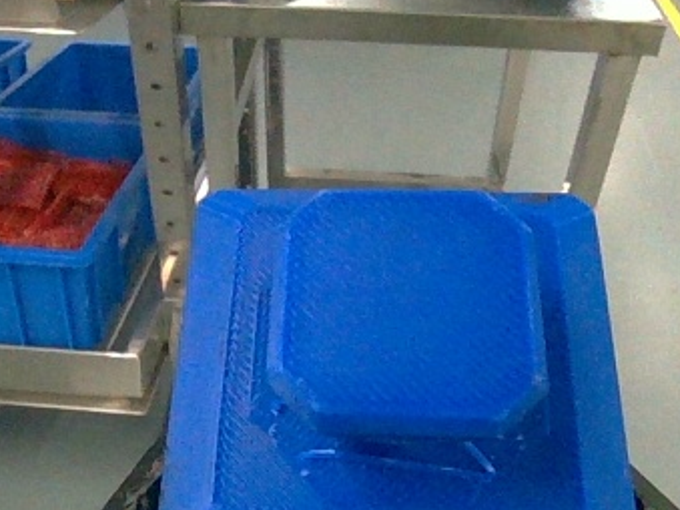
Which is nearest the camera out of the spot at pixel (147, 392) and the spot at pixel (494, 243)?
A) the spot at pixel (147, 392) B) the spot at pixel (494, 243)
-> B
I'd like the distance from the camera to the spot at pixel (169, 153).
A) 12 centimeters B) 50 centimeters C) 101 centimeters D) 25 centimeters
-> C
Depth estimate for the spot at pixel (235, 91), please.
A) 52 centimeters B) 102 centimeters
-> B
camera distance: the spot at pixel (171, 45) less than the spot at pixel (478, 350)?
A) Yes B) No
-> B
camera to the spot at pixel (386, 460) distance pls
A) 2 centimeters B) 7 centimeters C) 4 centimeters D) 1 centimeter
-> B
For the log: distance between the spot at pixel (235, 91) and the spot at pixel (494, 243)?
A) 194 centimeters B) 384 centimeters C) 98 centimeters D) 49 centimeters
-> C
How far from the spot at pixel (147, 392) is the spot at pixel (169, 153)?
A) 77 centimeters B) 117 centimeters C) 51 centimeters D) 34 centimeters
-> D
